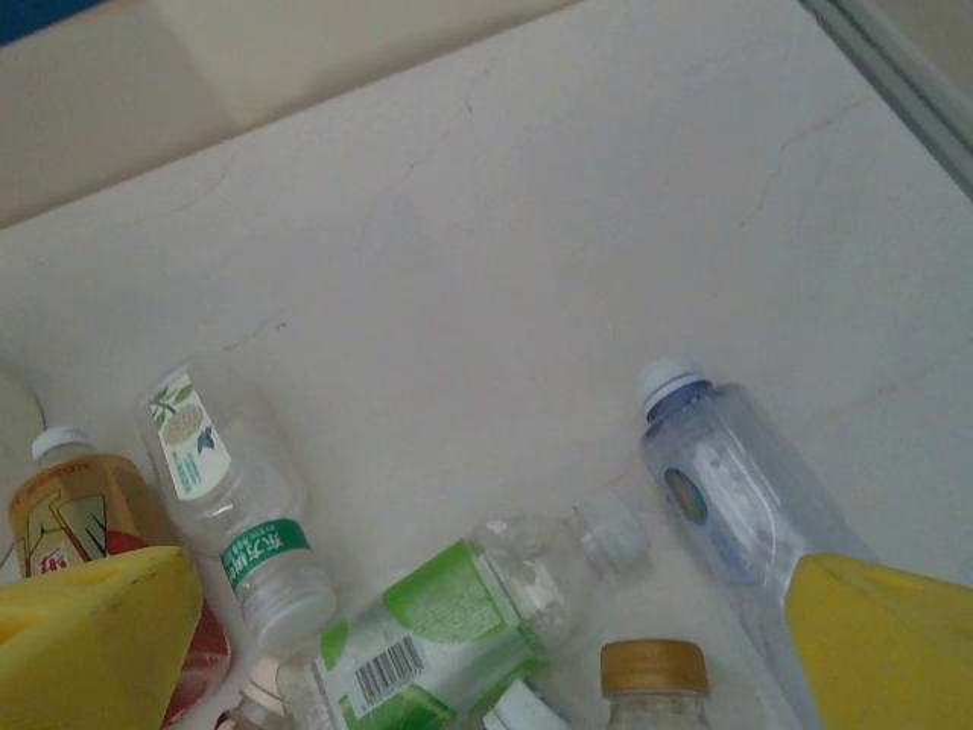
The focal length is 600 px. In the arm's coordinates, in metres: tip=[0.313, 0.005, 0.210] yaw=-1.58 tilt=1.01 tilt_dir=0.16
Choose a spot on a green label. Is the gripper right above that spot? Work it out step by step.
Green label: pixel (271, 539)
Spot straight below the gripper: (599, 653)
Gap right in the image ≈ -0.147 m
Gap up in the image ≈ 0.050 m
Image right, in the arm's axes = (cos(yaw), sin(yaw)) = (cos(-1.58), sin(-1.58)) = (-0.009, -1.000)
Image up, in the arm's axes = (-sin(yaw), cos(yaw)) = (1.000, -0.009)
Move = gap right × image right + gap up × image up = -0.147 × (-0.009, -1.000) + 0.050 × (1.000, -0.009) = (0.051, 0.147) m
Target = tip + move = (0.313, 0.005) + (0.051, 0.147) = (0.364, 0.152) m
Length of the move = √(0.051² + 0.147²) = 0.156 m
Lined up (within 0.02 m)? 0.156 ≥ 0.02, so no
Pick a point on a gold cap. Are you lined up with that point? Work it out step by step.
Gold cap: pixel (654, 665)
Spot straight below the gripper: (599, 653)
Gap right in the image ≈ 0.021 m
Gap up in the image ≈ -0.005 m
Image right, in the arm's axes = (cos(yaw), sin(yaw)) = (cos(-1.58), sin(-1.58)) = (-0.009, -1.000)
Image up, in the arm's axes = (-sin(yaw), cos(yaw)) = (1.000, -0.009)
Move = gap right × image right + gap up × image up = 0.021 × (-0.009, -1.000) + (-0.005) × (1.000, -0.009) = (-0.005, -0.021) m
Target = tip + move = (0.313, 0.005) + (-0.005, -0.021) = (0.308, -0.016) m
Length of the move = √((-0.005)² + (-0.021)²) = 0.022 m
Lined up (within 0.02 m)? 0.022 ≥ 0.02, so no
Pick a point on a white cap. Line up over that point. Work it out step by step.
White cap: pixel (666, 373)
Spot straight below the gripper: (599, 653)
Gap right in the image ≈ 0.041 m
Gap up in the image ≈ 0.112 m
Image right, in the arm's axes = (cos(yaw), sin(yaw)) = (cos(-1.58), sin(-1.58)) = (-0.009, -1.000)
Image up, in the arm's axes = (-sin(yaw), cos(yaw)) = (1.000, -0.009)
Move = gap right × image right + gap up × image up = 0.041 × (-0.009, -1.000) + 0.112 × (1.000, -0.009) = (0.112, -0.042) m
Target = tip + move = (0.313, 0.005) + (0.112, -0.042) = (0.425, -0.037) m
Length of the move = √(0.112² + (-0.042)²) = 0.120 m
Lined up before moving (within 0.02 m)? 0.120 ≥ 0.02, so no
